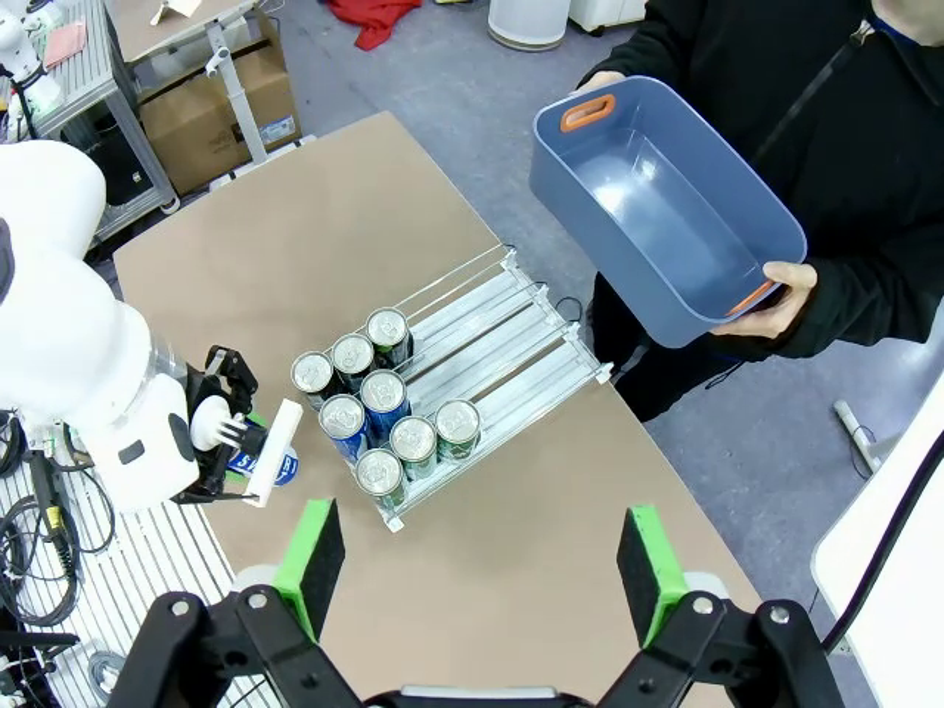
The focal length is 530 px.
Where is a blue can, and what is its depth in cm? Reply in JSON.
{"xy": [385, 398], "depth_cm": 58.5}
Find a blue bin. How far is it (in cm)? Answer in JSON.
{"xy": [667, 210], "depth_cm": 58.8}
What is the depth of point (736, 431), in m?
1.722
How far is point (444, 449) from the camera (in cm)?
61.0
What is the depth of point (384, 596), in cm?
63.7
